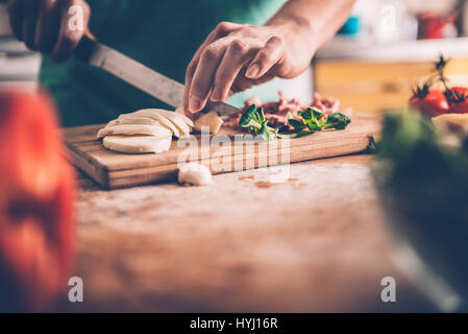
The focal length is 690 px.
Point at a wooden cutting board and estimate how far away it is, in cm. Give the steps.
Location: (212, 152)
Opposite edges: (74, 162), (377, 134)
Size in pixels = √((377 − 74)² + (162 − 134)²) = 304 px
Physical size ≈ 33.7 cm
Distance from the camera = focal length × physical size ÷ size in pixels = 690 × 33.7 ÷ 304 = 76.5 cm
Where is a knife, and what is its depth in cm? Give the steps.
Location: (140, 74)
Opposite edges: (77, 47), (238, 112)
Size in pixels = √((238 − 77)² + (112 − 47)²) = 174 px
Physical size ≈ 22.3 cm
Distance from the camera = focal length × physical size ÷ size in pixels = 690 × 22.3 ÷ 174 = 88.4 cm
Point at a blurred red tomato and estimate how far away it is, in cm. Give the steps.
Location: (429, 102)
Opposite edges: (411, 98), (448, 106)
Size in pixels = √((448 − 411)² + (106 − 98)²) = 38 px
Physical size ≈ 4.7 cm
Distance from the camera = focal length × physical size ÷ size in pixels = 690 × 4.7 ÷ 38 = 85.3 cm
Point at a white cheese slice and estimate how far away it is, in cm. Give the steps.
Location: (136, 130)
Opposite edges: (99, 130), (170, 130)
Size in pixels = 170 − 99 = 71 px
Physical size ≈ 7.9 cm
Distance from the camera = focal length × physical size ÷ size in pixels = 690 × 7.9 ÷ 71 = 76.8 cm
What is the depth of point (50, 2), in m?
0.911
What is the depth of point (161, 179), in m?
0.716
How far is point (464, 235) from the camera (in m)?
0.482
